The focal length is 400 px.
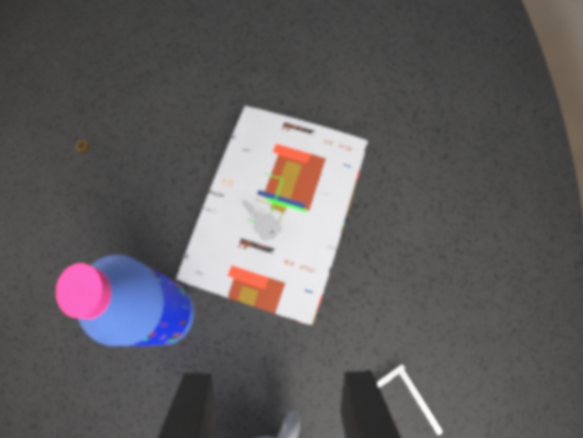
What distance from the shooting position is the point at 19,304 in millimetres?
345

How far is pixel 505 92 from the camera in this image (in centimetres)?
43.6

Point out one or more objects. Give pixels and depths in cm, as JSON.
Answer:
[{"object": "book", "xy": [287, 189], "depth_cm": 37.2}, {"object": "hex key", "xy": [414, 394], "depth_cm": 32.4}, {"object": "bottle", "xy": [126, 303], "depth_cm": 21.8}]

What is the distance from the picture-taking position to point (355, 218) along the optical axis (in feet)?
1.245

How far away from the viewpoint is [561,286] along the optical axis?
36.5 centimetres

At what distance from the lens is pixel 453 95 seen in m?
0.429

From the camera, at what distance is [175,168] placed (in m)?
0.392

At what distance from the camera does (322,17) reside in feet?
1.506

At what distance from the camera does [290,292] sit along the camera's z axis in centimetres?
34.3
